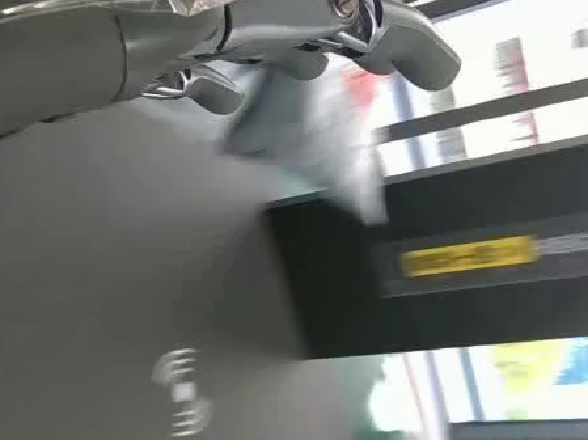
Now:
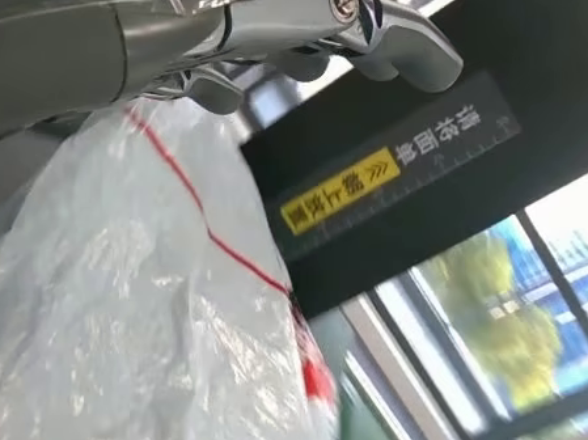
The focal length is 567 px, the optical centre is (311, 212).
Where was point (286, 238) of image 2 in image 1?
[406, 276]
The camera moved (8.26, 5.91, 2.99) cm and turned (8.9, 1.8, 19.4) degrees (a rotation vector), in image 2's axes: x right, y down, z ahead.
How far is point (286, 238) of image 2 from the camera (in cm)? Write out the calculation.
Same point in image 1: (406, 276)
Lens distortion: small
With the camera's turn undone = (406, 276) rotated by (-8.9, -1.8, -19.4) degrees = (421, 332)
Parallax in x = 421 - 286 = 135 px
Pixels from centre = 421 - 311 = 110 px
Depth = (focal length * move right - pixels from centre * move ahead) / parallax = (567 * 8.26 - 110 * 2.99) / 135 = (4683.42 - 328.9) / 135 = 4354.52 / 135 = 32.3 cm
